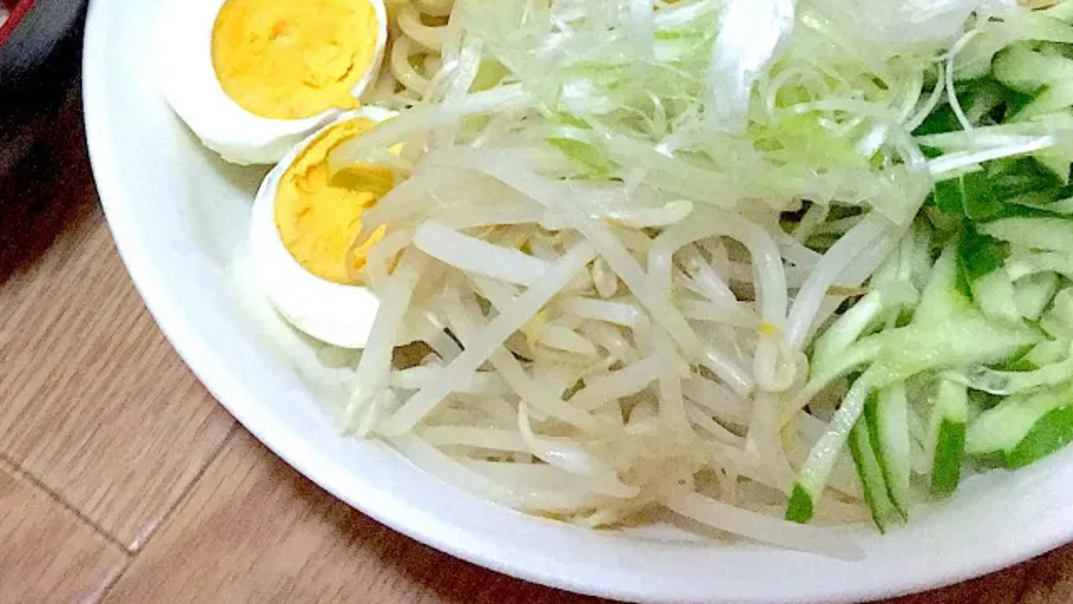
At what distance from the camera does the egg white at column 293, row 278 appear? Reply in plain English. About 36.8cm from the camera.
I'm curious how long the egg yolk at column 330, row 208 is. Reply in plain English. My estimate is 3.1cm.
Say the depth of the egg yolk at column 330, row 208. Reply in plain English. Estimated at 37.3cm.
